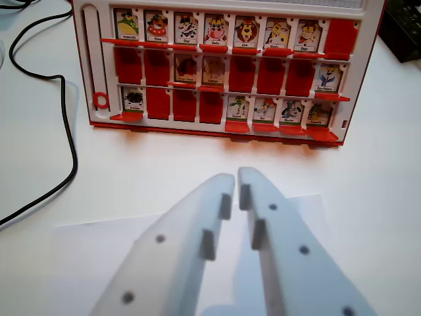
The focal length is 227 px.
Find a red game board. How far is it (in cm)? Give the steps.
Position in the image: (93, 65)
Edges: (82, 73), (364, 73)
Apparent span = 364 - 82 = 282 px
True span: about 30.7 cm
Depth = focal length * true span / apparent span = 227 * 30.7 / 282 = 24.7 cm
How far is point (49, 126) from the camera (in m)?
0.294
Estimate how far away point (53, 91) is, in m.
0.316
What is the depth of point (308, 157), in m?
0.279
